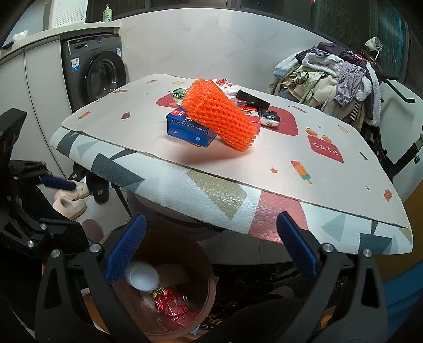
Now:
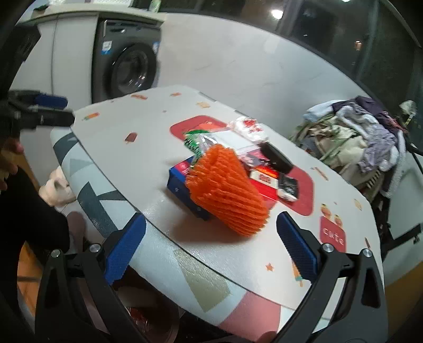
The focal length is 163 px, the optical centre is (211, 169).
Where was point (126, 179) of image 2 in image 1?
[132, 139]
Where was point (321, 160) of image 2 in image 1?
[299, 104]
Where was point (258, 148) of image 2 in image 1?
[234, 96]
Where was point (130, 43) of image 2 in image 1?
[95, 55]
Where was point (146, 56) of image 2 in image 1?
[112, 63]
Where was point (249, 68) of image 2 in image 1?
[211, 45]
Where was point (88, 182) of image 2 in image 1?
[98, 153]
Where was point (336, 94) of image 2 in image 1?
[299, 47]
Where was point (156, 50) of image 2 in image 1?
[120, 55]
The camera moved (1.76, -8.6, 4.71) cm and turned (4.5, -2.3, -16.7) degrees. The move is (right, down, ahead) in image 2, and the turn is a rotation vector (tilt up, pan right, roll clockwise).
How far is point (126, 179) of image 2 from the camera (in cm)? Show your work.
Same point in image 1: (132, 139)
Lens distortion: too large to triangulate
Depth ≈ 23.1 cm
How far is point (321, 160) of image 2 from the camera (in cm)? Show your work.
Same point in image 1: (299, 104)
Lens distortion: too large to triangulate
Depth ≈ 67.8 cm
